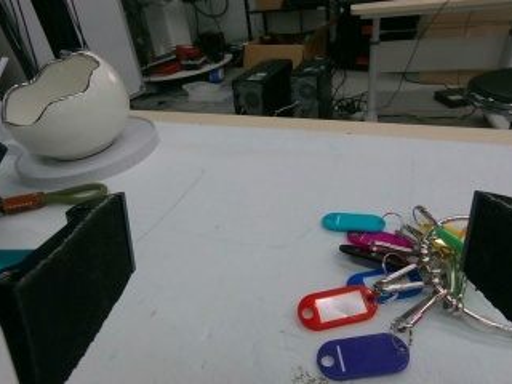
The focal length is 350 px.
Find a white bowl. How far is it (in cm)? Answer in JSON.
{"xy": [64, 109], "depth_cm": 34.0}
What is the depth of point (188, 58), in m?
2.827
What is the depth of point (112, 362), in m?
0.197
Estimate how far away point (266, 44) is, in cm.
247.6
